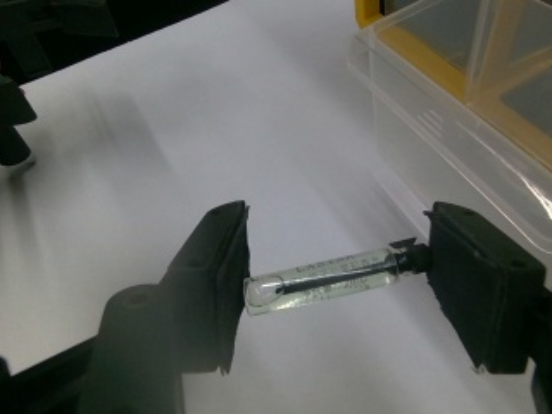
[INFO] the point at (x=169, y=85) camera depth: 35 centimeters
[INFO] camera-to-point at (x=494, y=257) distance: 7 centimeters
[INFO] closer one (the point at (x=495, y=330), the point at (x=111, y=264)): the point at (x=495, y=330)
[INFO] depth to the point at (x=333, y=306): 20 centimeters
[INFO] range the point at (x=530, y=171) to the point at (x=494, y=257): 5 centimeters
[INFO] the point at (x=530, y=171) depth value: 10 centimeters
